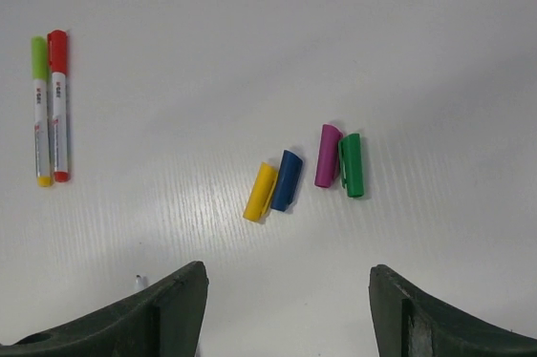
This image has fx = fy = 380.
With the camera turning rightward, would whatever is at the centre of the current view leave the shot earlier or later than the light green cap located at (39, 43)?
1. later
2. earlier
1
If a sheet slid horizontally across the camera's lens and covered the blue pen cap located at (289, 171) before the light green cap located at (39, 43), which side did it come in from, left or right?
1. left
2. right
2
Counting everything to the gripper's right as seen by the camera, is the red cap located at (58, 37) one of the things counted?
1. no
2. yes
1
To swap the red cap located at (58, 37) and the blue pen cap located at (289, 171), which way should someone at the camera slide the blue pen cap located at (289, 171), left or right?
1. left
2. right
1
